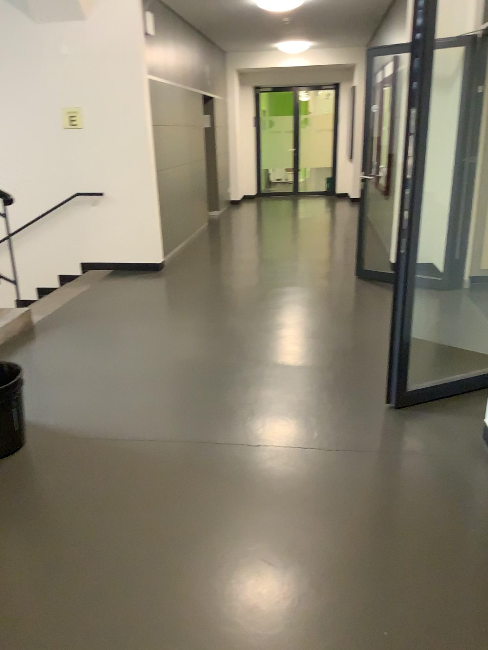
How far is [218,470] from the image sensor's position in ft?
8.34

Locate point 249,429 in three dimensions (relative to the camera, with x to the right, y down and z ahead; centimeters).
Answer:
(3, 59, 288)

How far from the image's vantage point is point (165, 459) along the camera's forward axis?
2629 mm

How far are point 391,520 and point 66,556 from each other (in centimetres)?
128

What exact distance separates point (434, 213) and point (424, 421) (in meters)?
1.39

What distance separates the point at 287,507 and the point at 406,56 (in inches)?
82.8

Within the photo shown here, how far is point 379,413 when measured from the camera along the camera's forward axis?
9.87 feet

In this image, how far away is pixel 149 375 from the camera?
11.6 feet

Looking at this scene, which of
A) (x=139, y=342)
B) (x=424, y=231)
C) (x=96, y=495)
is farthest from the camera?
(x=139, y=342)

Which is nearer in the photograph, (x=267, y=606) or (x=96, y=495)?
(x=267, y=606)

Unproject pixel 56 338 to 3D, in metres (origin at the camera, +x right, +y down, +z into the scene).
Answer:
(-1.48, 0.16, 4.27)

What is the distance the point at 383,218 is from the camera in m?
4.12

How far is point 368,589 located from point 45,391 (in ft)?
7.58

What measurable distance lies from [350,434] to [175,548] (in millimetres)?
1144

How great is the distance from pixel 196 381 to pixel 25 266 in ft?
7.47

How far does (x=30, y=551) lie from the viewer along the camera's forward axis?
2062mm

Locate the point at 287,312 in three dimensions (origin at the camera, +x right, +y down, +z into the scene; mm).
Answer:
(384, -48, 4691)

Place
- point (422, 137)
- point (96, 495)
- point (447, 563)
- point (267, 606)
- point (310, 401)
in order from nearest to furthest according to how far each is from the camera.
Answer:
point (267, 606) → point (447, 563) → point (96, 495) → point (422, 137) → point (310, 401)

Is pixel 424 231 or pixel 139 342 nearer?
pixel 424 231

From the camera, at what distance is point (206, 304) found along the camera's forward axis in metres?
4.98

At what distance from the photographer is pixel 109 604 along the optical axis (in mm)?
1824

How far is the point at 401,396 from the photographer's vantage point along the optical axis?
9.94 feet

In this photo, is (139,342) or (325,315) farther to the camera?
(325,315)
